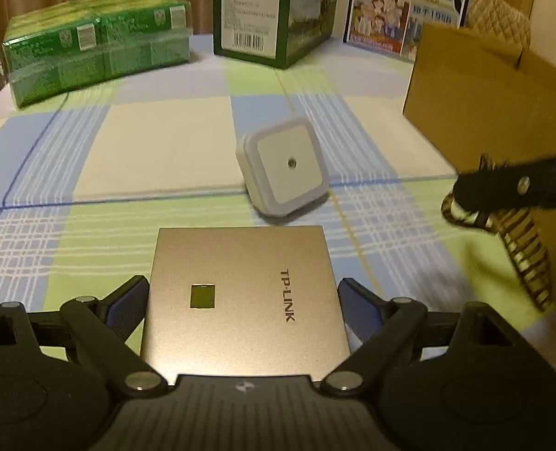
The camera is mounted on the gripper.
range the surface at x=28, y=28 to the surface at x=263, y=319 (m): 0.47
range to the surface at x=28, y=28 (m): 0.31
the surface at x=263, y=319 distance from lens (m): 0.14
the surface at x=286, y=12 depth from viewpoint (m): 0.40
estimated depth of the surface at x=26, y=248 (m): 0.20
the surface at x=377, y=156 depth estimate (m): 0.33
